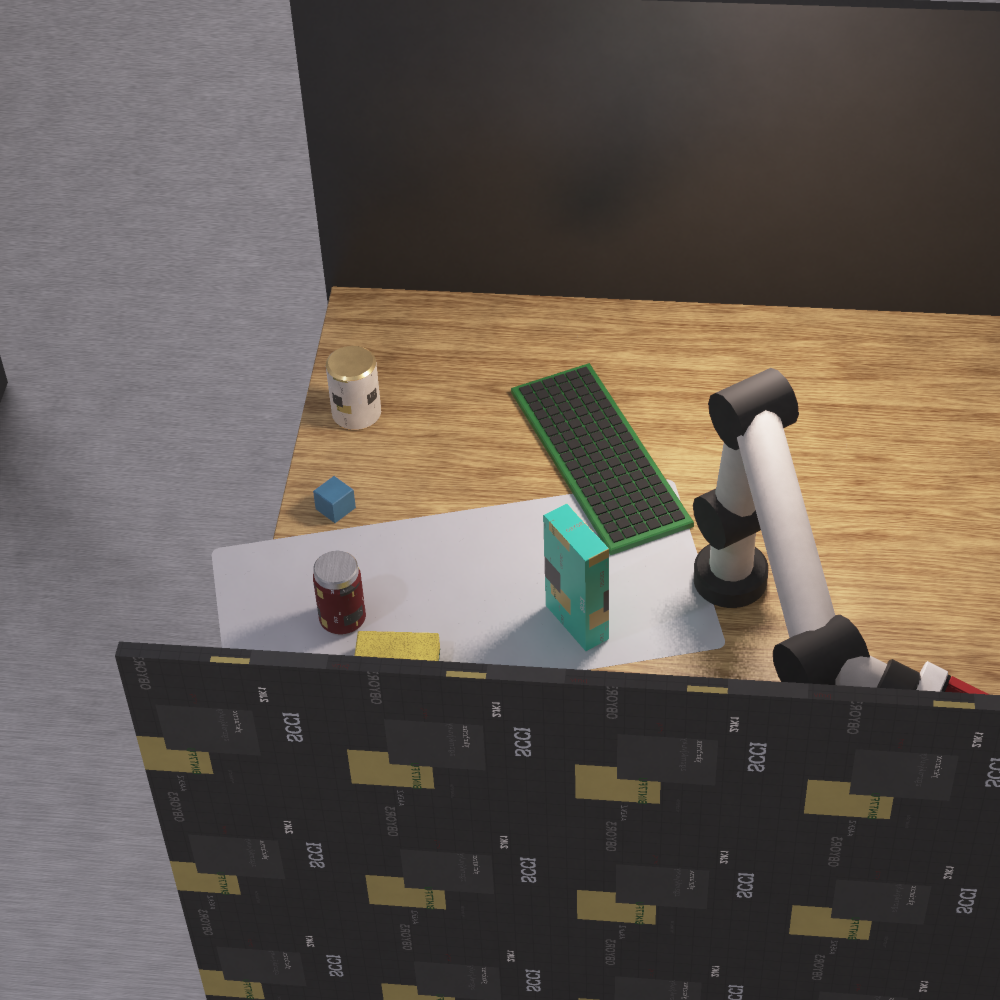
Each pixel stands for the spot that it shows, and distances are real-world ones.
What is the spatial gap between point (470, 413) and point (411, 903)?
2.855 feet

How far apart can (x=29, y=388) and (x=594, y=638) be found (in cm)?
169.1

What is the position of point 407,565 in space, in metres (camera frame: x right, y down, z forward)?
(-0.130, 0.092, 3.009)

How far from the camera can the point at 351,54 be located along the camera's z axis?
3.077 meters

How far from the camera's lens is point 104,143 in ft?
15.318

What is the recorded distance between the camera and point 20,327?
427.5 centimetres

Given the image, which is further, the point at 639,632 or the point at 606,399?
the point at 606,399

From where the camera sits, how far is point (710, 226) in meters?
3.243

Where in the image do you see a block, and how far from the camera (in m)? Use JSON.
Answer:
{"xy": [334, 499], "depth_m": 3.044}

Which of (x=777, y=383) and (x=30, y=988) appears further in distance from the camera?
(x=30, y=988)

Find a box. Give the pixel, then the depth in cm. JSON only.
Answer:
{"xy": [576, 576], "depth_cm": 280.5}

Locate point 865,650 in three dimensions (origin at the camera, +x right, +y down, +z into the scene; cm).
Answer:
(42.3, 17.4, 248.1)

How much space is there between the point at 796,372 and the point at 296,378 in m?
1.237

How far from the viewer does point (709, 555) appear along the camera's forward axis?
2.957 metres

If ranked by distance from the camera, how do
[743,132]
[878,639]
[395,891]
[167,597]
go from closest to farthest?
[395,891]
[878,639]
[743,132]
[167,597]

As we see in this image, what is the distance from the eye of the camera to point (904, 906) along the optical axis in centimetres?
249.4

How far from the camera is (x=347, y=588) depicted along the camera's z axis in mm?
2862

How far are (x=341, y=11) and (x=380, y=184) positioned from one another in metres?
0.311

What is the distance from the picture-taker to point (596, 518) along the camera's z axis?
3.038 metres
